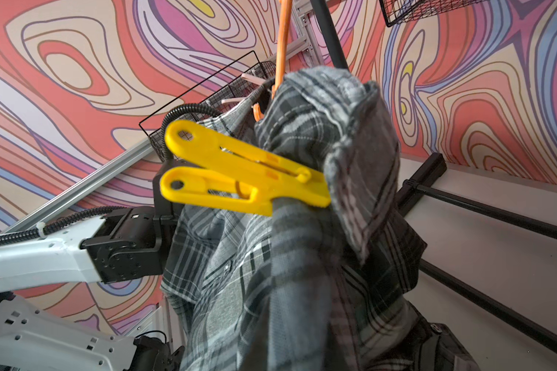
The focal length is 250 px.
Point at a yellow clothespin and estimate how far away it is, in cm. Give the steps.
Position in the image: (246, 180)
Edge pixels: (241, 212), (251, 145)
Size in the image = sqrt((251 - 241)^2 + (212 - 145)^2) = 68 px
True size ≈ 2.3 cm
Depth = focal length * true size / size in the image = 250 * 2.3 / 68 = 8.5 cm
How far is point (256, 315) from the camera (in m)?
0.094
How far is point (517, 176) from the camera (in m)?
0.543
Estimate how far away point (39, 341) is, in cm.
33.9
